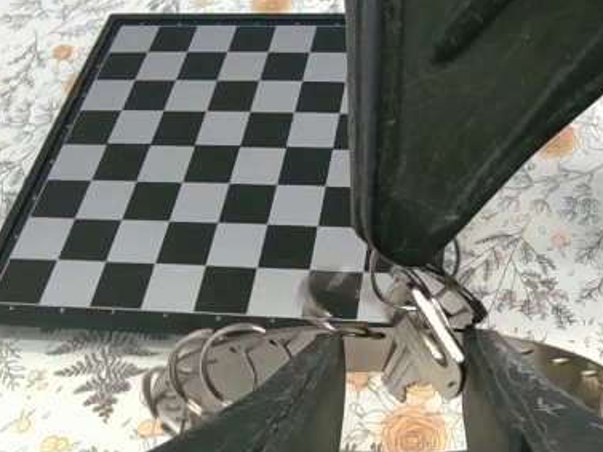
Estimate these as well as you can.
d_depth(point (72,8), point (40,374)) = 0.247 m
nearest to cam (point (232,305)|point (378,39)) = Point (378,39)
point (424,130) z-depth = 0.109 m
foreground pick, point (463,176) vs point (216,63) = Point (463,176)
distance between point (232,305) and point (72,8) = 0.415 m
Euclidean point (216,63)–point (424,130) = 0.516 m
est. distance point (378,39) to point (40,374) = 0.431 m
